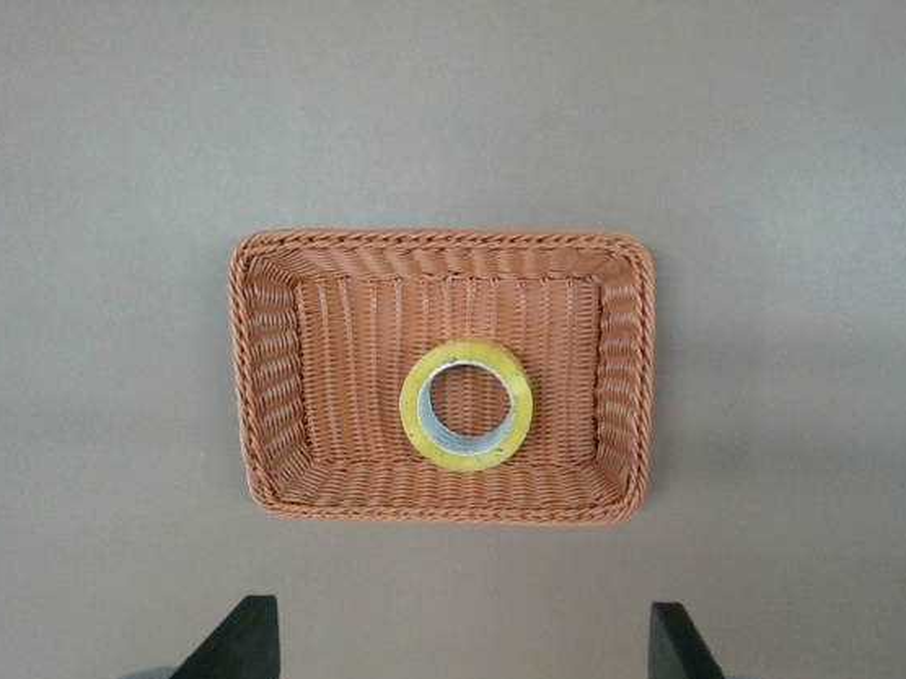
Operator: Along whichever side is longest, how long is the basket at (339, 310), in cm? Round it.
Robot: Looks like 34 centimeters.
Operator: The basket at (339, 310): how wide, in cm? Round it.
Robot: Something like 24 centimeters.
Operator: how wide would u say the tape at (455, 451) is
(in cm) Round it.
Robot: It measures about 11 centimeters.
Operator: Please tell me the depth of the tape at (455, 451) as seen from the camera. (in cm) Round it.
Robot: It's about 55 centimeters away.
